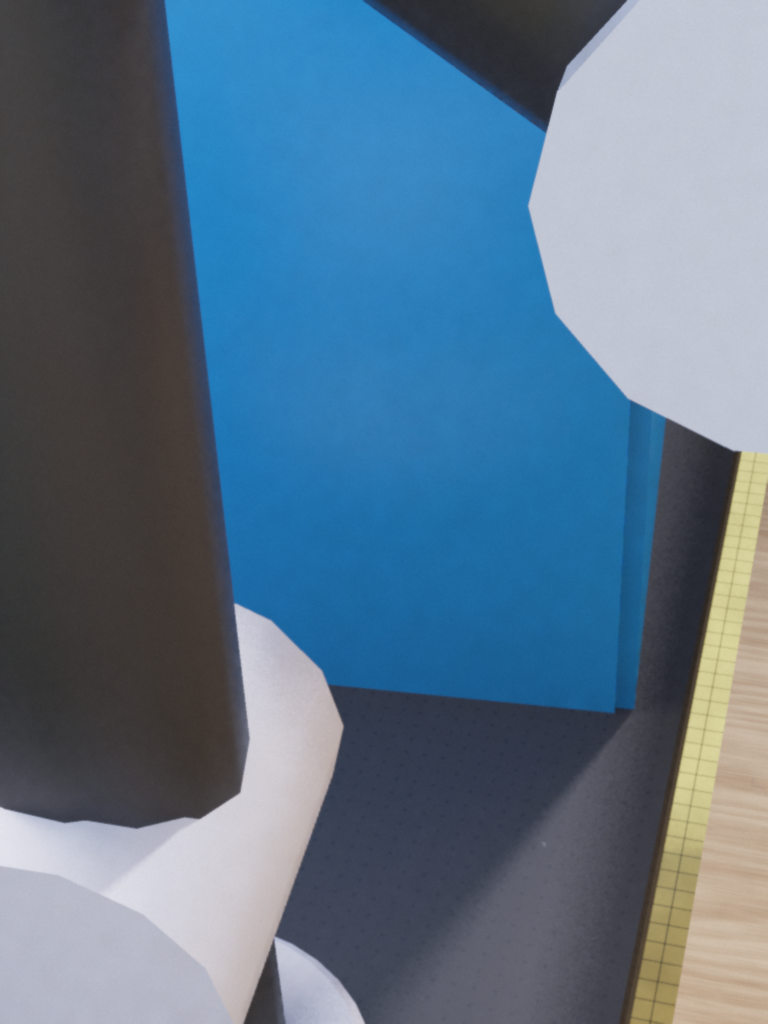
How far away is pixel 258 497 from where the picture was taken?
74.0 cm

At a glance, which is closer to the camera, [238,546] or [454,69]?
[454,69]

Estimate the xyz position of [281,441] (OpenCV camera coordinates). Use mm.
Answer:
(-42, -29, 719)

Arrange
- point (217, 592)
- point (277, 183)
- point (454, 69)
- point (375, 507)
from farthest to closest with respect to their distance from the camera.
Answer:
point (375, 507) → point (277, 183) → point (454, 69) → point (217, 592)

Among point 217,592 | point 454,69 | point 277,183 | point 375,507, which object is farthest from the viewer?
point 375,507

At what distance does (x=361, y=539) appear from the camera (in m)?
0.74

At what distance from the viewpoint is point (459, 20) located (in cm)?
32.5

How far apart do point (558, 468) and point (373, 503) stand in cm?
8.1

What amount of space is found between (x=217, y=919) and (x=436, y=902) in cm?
24.5

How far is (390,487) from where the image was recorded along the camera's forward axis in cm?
72.3

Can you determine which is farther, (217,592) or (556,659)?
(556,659)

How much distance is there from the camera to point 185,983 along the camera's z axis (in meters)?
0.47

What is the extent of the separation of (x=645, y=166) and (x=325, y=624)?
1.567ft

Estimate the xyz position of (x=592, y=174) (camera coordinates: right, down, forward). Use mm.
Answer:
(38, -62, 323)

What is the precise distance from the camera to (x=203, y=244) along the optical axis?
667 mm

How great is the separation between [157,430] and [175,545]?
0.114ft

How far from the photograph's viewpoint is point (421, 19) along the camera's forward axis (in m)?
0.33

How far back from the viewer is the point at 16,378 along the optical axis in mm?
377

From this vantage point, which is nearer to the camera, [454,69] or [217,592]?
[217,592]

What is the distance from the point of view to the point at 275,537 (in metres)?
0.75

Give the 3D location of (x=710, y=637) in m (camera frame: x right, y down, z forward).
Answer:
(0.323, 0.124, 1.743)

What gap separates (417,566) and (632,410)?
122 millimetres

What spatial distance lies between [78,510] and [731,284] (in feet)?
0.52
